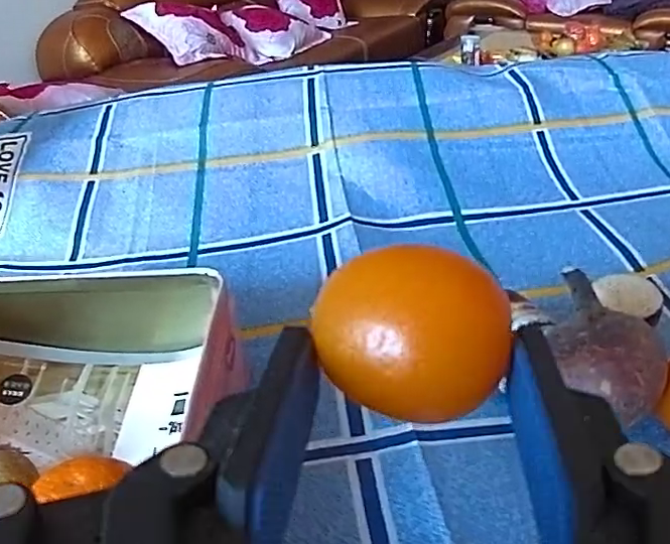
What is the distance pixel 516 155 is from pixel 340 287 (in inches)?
12.18

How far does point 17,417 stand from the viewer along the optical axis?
24.1cm

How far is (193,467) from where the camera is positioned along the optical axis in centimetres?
8.3

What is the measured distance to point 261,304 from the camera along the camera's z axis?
301 millimetres

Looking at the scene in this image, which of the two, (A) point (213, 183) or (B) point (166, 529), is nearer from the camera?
(B) point (166, 529)

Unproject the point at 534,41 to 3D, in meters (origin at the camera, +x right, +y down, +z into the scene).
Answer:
(0.671, -0.775, 1.904)

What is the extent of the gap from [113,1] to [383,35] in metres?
1.302

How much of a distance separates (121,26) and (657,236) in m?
2.326

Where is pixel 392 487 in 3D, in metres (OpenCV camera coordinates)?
(0.018, 0.073, 0.198)

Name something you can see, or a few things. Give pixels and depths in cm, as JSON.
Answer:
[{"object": "orange", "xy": [411, 331], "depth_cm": 10.7}, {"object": "purplish fruit", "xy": [605, 364], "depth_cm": 18.5}, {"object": "tablecloth", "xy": [428, 162], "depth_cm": 38.1}]

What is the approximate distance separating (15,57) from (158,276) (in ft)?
8.028

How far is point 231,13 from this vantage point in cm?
243.4

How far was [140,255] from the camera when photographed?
1.151 ft

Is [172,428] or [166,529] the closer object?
[166,529]

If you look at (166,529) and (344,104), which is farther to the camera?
(344,104)

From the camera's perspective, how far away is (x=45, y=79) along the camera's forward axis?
7.311ft

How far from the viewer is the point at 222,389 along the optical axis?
20.9 centimetres

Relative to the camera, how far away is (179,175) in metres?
0.393
